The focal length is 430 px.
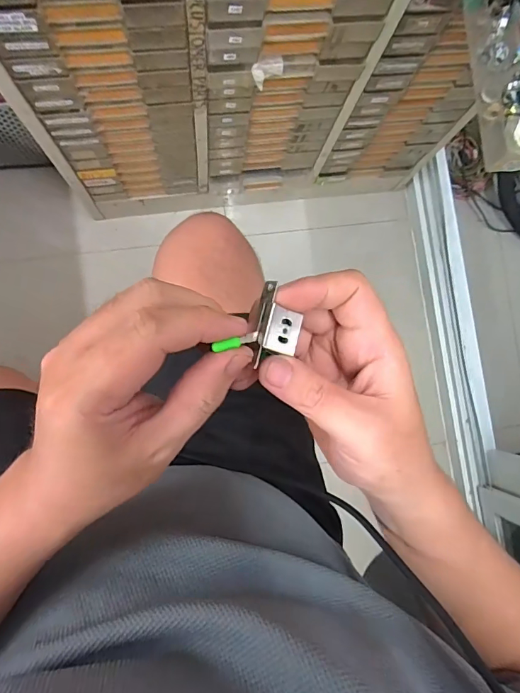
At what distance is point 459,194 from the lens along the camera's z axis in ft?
3.992

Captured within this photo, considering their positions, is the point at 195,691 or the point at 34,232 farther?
the point at 34,232

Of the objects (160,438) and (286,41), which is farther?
(286,41)

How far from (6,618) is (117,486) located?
162 millimetres

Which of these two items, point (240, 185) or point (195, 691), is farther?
point (240, 185)

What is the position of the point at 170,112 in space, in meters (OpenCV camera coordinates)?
(-0.142, -0.370, 0.677)

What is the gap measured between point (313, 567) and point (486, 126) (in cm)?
44.0

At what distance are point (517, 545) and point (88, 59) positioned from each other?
4.131 feet

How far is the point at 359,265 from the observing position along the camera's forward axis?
1162mm

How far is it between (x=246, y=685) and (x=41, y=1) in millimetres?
644

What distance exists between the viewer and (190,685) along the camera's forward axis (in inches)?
8.81

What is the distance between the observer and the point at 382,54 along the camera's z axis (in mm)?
613

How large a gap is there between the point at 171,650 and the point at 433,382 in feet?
3.347

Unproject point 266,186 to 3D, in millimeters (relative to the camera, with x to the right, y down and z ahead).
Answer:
(15, -364, 970)

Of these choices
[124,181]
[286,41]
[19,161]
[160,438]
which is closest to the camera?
[160,438]

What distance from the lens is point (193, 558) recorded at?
30.4cm

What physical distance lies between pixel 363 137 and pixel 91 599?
859mm

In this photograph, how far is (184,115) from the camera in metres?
0.692

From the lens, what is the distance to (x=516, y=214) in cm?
120.1

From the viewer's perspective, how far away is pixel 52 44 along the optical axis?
0.521 m

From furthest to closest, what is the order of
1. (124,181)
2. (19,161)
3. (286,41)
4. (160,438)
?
(19,161) → (124,181) → (286,41) → (160,438)

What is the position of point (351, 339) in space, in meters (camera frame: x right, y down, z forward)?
(0.052, -0.004, 0.246)

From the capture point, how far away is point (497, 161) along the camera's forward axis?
1.378 ft
